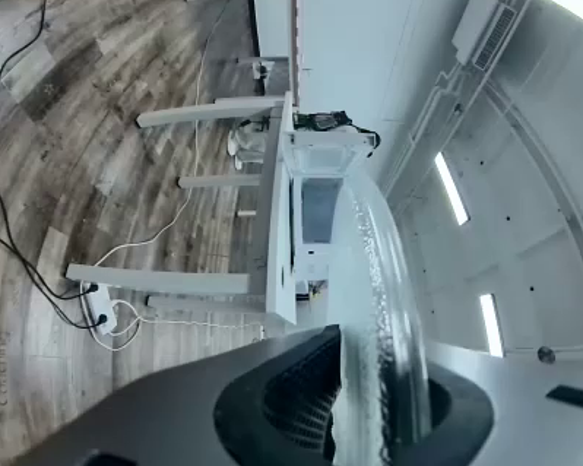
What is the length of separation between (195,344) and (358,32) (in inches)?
149.69

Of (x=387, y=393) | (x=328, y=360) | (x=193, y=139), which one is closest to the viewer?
(x=387, y=393)

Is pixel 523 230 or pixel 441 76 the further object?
pixel 441 76

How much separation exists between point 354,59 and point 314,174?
9.738 feet

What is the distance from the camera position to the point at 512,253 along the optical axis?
2064 mm

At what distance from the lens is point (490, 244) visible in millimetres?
2479

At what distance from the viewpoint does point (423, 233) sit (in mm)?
4411

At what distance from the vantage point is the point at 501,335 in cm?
162.5

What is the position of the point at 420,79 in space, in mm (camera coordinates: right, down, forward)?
(1935, -2470, 2595)

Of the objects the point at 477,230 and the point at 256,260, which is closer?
the point at 256,260

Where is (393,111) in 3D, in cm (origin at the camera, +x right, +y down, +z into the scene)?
(174.0, -217.7, 325.5)

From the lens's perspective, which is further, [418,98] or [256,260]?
[418,98]

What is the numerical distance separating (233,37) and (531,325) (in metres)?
4.90

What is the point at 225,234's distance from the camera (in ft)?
6.78

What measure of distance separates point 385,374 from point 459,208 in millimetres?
3165

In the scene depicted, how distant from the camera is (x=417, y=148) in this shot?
11.560 feet

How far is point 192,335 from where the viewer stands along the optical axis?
1.38 m

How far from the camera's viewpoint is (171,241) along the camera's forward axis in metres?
1.27

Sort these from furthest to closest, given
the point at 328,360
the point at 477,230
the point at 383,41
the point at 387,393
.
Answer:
the point at 477,230, the point at 383,41, the point at 328,360, the point at 387,393

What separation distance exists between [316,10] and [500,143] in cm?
316.6

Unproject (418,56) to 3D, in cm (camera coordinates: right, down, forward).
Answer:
(174.3, -264.0, 227.3)

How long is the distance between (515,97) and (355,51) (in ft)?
7.49

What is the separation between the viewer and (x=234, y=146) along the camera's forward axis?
2.15 meters
